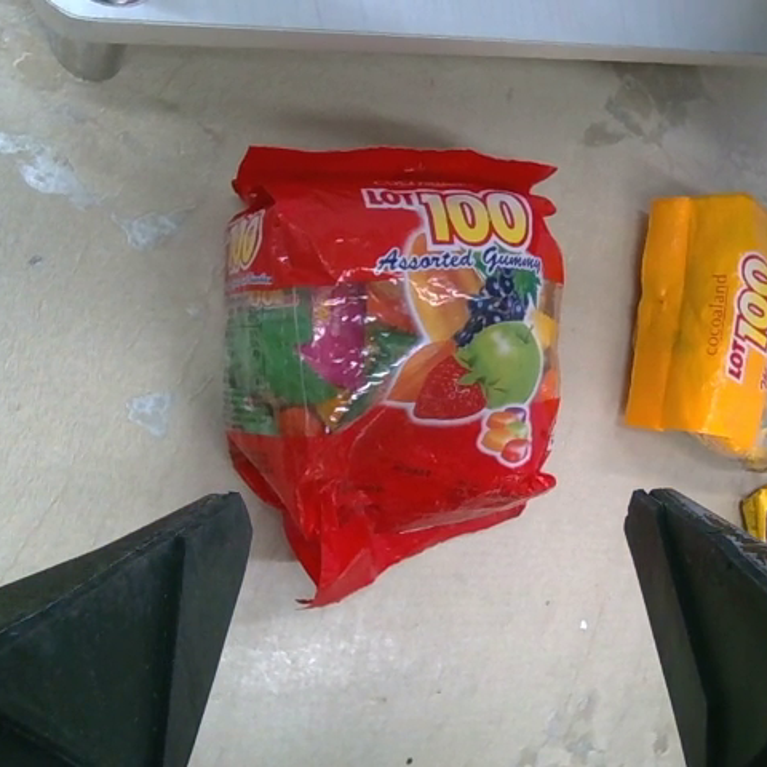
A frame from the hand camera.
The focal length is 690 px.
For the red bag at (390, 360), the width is 129 mm.
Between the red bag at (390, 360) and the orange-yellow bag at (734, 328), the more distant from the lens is the orange-yellow bag.
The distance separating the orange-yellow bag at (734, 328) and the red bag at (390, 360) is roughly 198 mm.
